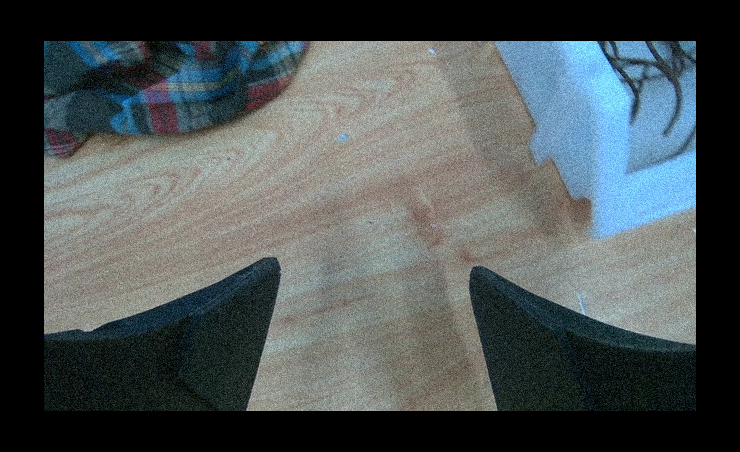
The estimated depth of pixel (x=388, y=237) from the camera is 20.2 cm.
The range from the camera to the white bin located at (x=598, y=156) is 12.7 cm.
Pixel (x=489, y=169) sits 19.7 cm from the camera.
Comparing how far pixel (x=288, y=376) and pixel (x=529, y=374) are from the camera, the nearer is pixel (x=529, y=374).
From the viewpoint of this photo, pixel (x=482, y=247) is 18.9 cm away.
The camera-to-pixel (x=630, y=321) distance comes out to 16.6 cm.
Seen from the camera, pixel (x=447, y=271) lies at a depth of 19.0 cm.
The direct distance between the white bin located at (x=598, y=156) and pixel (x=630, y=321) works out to 9.4 cm.
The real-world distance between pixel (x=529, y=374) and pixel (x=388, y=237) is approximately 12.1 cm.
